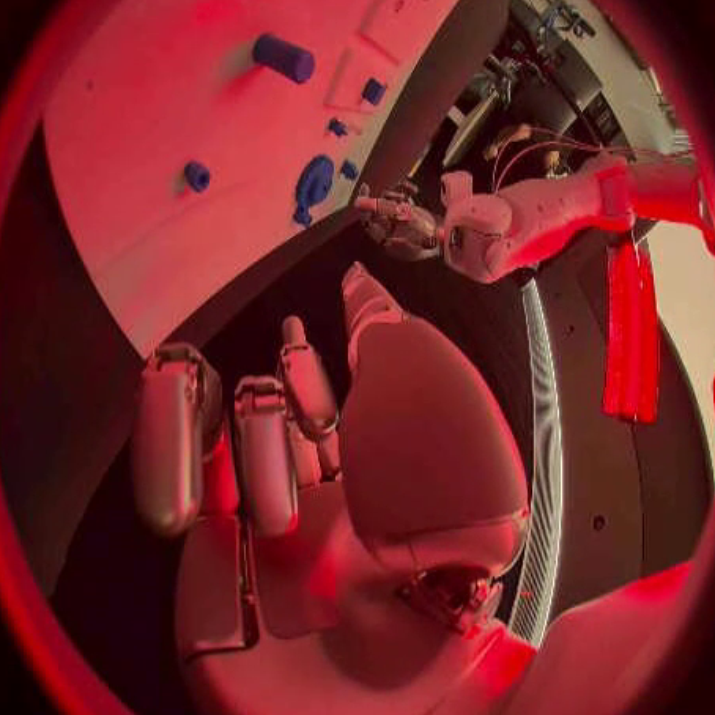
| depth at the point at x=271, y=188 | 7.1 in. |
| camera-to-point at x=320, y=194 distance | 9.4 in. |
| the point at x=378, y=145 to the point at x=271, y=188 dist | 9.4 in. |
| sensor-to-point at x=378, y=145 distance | 12.0 in. |
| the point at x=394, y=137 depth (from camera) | 12.9 in. |
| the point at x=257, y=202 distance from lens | 6.9 in. |
